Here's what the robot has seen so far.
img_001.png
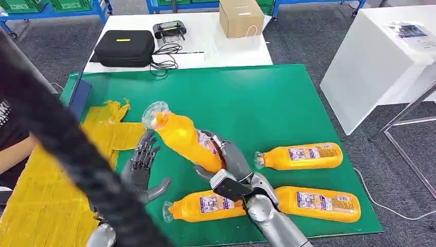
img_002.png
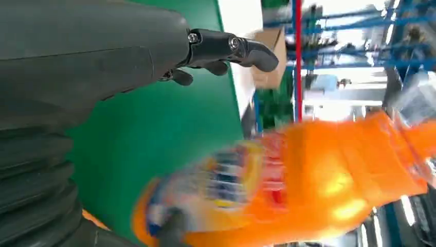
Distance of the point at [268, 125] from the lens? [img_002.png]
Along the camera's viewing axis, the point at [268, 125] is 2.67m out.
